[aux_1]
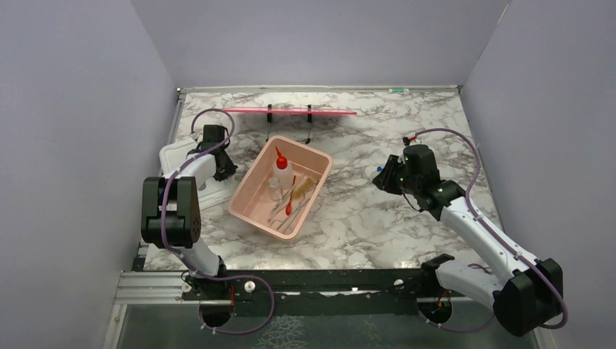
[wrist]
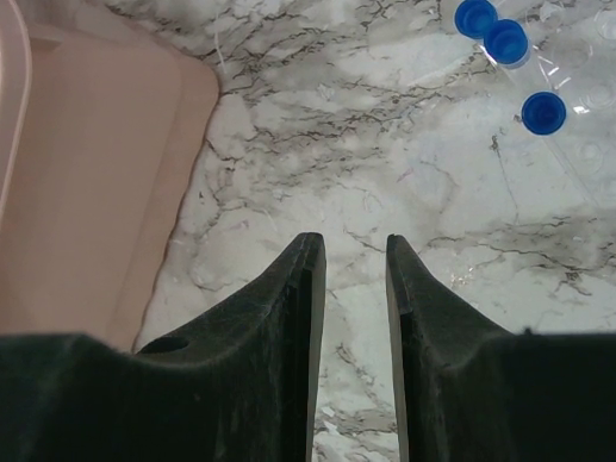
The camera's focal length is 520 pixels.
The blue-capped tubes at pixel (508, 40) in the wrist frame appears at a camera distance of 16.0 centimetres.
